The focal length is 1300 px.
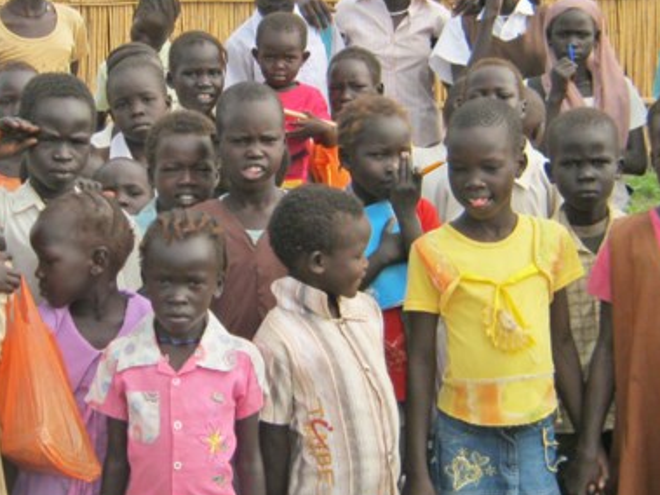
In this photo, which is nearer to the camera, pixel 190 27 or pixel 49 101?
pixel 49 101

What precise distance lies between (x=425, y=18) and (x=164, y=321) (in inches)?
104

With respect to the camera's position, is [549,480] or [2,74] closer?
[549,480]

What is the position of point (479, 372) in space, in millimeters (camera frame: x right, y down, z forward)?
(350, 293, 3137)

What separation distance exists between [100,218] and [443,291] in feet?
2.71

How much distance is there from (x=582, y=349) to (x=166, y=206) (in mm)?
1171

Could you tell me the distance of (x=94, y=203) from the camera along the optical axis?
3012 mm

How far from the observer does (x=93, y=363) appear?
3.09 m

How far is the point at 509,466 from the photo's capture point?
316 cm

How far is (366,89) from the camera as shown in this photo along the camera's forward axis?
166 inches

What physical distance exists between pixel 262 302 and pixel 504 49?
77.7 inches

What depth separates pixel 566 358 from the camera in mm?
3327

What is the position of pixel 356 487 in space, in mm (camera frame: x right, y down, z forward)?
(56, 540, 2976)

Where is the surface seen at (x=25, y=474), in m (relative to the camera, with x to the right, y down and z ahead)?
(-0.74, 0.55, 3.11)

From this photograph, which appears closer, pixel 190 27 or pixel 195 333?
pixel 195 333

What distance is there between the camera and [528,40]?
4.82 m

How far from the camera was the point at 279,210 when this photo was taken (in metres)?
2.99

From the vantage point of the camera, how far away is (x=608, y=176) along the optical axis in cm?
351

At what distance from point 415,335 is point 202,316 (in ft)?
1.80

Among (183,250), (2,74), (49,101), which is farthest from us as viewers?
(2,74)

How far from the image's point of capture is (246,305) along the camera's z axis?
3221mm

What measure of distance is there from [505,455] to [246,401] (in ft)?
2.25

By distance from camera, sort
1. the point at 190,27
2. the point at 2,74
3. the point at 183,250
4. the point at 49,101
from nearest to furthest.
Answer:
the point at 183,250, the point at 49,101, the point at 2,74, the point at 190,27
